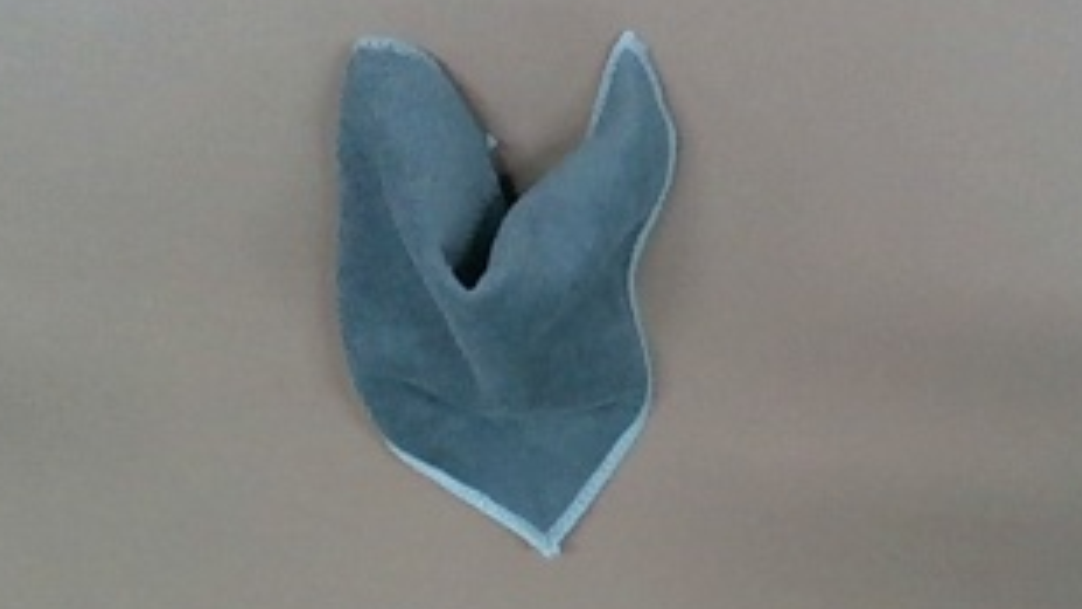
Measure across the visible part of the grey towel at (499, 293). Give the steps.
True span ≈ 11.9 cm
Opposite edges: (337, 290), (635, 296)
Apparent span = √((635 − 337)² + (296 − 290)²) = 298 px
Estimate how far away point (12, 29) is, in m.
0.546
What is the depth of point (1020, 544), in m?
0.583
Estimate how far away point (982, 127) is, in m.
0.554
